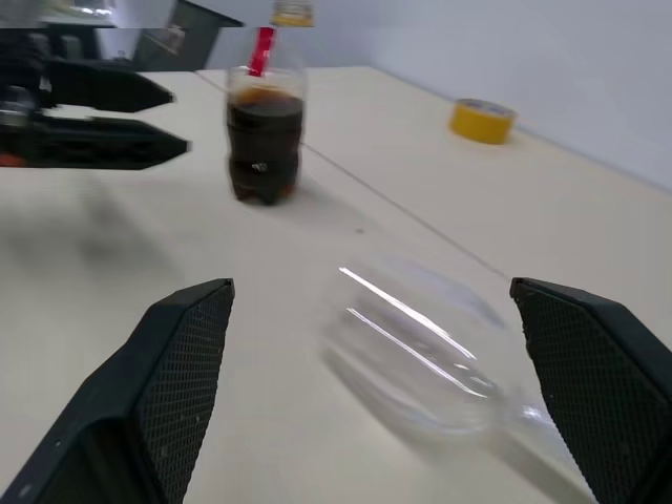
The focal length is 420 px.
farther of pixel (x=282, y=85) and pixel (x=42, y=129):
Pixel (x=282, y=85)
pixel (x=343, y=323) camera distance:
25.9 cm
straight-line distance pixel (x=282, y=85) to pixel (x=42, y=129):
16.8 cm
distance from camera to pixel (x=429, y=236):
36.1 cm
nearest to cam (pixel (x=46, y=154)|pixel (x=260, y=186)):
Pixel (x=46, y=154)
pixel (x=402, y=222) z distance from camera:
37.6 cm
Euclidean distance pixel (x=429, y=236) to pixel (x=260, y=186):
15.1 cm
